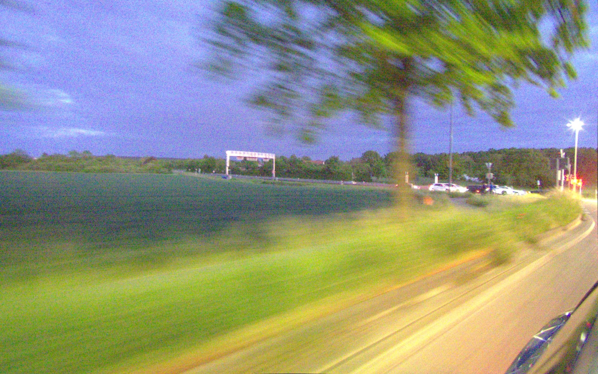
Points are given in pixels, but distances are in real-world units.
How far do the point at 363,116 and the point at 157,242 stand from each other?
352 inches

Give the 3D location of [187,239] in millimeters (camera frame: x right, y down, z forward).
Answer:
(-4355, 2180, 12477)

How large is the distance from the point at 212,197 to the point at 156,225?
685 inches

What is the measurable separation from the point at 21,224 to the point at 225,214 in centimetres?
1013

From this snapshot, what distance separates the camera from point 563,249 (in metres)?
6.83

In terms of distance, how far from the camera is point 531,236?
292 inches

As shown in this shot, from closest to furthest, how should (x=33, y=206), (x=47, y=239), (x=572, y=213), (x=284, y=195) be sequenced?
(x=572, y=213) < (x=47, y=239) < (x=33, y=206) < (x=284, y=195)

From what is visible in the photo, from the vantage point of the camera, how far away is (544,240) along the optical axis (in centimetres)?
735

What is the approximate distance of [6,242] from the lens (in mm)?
11597

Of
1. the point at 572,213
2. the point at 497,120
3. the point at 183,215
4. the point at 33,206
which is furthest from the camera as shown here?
the point at 33,206

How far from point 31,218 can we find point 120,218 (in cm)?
477

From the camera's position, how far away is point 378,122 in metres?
10.0

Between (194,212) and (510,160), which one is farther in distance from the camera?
(510,160)

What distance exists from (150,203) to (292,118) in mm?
21849

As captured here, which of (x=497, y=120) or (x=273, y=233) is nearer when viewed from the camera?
(x=497, y=120)

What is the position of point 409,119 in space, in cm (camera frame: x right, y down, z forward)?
(241, -130, 654)

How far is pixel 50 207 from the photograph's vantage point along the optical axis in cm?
2291

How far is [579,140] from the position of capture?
48.0 m

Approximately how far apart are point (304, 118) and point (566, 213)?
8.58 m

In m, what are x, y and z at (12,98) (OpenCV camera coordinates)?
(-2.47, -0.71, 2.70)

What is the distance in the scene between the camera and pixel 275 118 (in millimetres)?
8452

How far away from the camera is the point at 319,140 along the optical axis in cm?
846

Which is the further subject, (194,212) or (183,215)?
(194,212)
